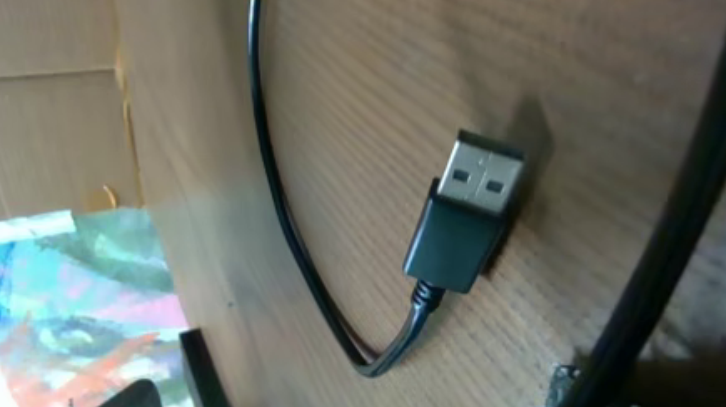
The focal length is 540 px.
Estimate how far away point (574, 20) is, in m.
0.078
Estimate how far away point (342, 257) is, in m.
0.173
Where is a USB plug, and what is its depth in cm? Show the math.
Pixel: (464, 221)
Endpoints: (425, 200), (504, 228)
Size in pixels = √((504 - 425)² + (228 - 200)²) = 84 px
True size ≈ 1.5 cm
Depth = focal length · true size / size in pixels = 540 · 1.5 / 84 = 9.6 cm
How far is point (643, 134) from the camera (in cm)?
7.3
